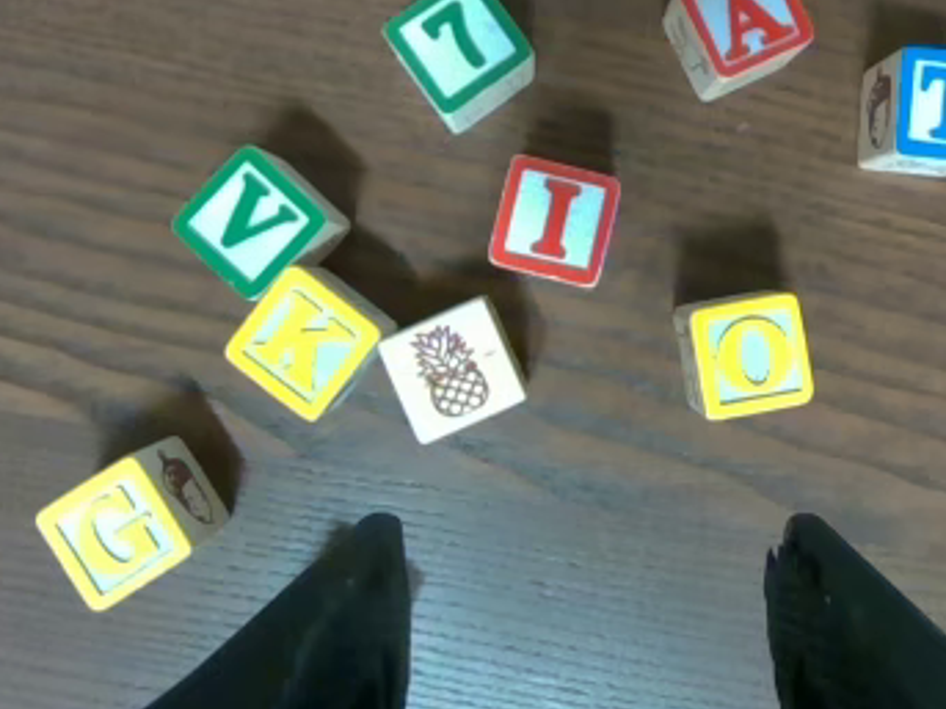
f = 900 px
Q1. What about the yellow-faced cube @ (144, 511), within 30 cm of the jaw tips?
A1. Yes.

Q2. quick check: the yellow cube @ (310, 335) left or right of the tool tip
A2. With respect to the fingers, the yellow cube @ (310, 335) is located on the left.

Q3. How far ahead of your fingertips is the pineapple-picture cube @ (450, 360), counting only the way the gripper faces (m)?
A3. The pineapple-picture cube @ (450, 360) lies ahead of the gripper tips, along the gripper axis, by 0.126 m.

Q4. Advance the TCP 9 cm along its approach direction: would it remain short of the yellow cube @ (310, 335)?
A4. Yes.

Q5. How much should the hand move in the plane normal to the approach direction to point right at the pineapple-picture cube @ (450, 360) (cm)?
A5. The sideways and vertical offset from the gripper's axis to the pineapple-picture cube @ (450, 360) is 3.4 cm to the left and 5.6 cm down.

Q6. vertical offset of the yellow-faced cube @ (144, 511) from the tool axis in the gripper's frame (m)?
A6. The TCP, moving up or down in the end effector's frame to center on the yellow-faced cube @ (144, 511), needs to go 0.089 m down.

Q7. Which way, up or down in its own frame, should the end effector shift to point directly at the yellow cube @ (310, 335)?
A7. In the gripper's frame, pointing straight at the yellow cube @ (310, 335) requires the gripper to move down.

